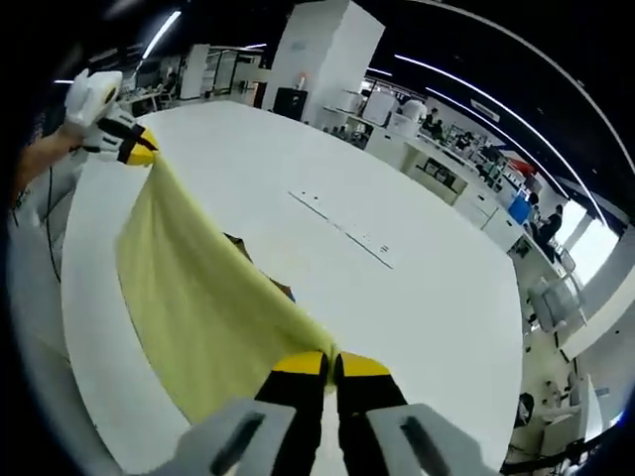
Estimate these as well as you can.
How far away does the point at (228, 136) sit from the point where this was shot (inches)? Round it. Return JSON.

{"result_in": 26}

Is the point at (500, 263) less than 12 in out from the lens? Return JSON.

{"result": false}

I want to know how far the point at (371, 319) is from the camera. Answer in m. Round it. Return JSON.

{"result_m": 0.30}

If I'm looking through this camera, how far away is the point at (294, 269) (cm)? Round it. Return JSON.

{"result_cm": 33}

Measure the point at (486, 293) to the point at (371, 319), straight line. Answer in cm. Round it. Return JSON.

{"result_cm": 38}

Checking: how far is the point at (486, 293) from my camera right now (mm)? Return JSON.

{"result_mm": 432}

